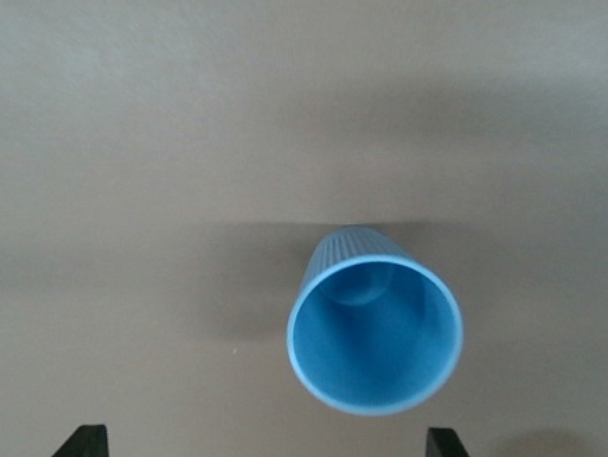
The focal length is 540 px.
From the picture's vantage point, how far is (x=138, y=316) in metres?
0.36

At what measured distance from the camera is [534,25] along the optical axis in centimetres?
32.3

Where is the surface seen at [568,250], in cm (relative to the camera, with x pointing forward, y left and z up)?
(35.6, -17.5, -1.5)

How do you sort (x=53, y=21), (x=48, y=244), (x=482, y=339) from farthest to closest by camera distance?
(x=482, y=339) > (x=48, y=244) > (x=53, y=21)

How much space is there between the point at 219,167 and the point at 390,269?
0.421ft

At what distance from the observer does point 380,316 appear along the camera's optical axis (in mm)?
339

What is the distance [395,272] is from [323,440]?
0.14m

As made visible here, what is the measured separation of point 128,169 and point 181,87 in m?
0.06

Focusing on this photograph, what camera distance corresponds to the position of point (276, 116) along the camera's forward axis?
332 millimetres

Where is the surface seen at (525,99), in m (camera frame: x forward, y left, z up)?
(0.333, -0.135, 0.078)

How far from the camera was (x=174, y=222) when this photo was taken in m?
0.35

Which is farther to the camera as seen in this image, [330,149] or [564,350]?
[564,350]

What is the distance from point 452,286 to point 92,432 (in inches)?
10.69

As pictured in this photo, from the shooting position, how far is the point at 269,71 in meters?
0.33

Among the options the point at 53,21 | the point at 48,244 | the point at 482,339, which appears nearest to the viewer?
the point at 53,21

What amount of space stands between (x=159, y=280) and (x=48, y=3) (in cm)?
17.7

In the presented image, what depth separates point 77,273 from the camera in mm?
353

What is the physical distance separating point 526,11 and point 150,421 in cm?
36.3

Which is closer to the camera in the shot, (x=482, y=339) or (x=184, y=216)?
(x=184, y=216)

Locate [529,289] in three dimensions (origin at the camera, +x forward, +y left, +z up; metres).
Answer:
(0.362, -0.152, -0.041)

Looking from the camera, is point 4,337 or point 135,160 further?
point 4,337

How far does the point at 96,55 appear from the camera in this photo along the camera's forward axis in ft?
1.05

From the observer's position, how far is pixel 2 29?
12.47 inches
